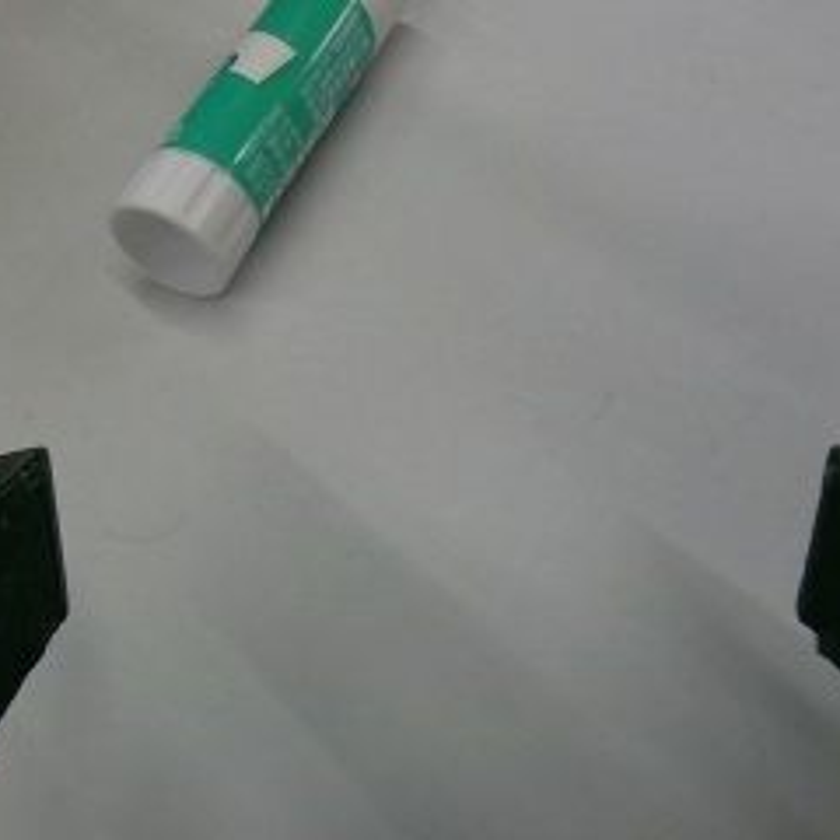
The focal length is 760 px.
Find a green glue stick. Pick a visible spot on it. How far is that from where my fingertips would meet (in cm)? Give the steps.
Where the fingertips would meet: pixel (419, 463), depth ~ 11.2 cm
Green glue stick: pixel (204, 194), depth ~ 13.7 cm
Forward = object depth - fingertip depth = 13.7 - 11.2 = 2.5 cm
Right of the fingertips ~ -3.7 cm
Down from the fingertips ~ -4.7 cm
Total distance = sqrt(forward**2 + right**2 + down**2) = sqrt(2.5**2 + (-3.7)**2 + (-4.7)**2) = 6.5 cm
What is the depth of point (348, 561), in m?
0.123
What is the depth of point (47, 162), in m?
0.180
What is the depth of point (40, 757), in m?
0.113
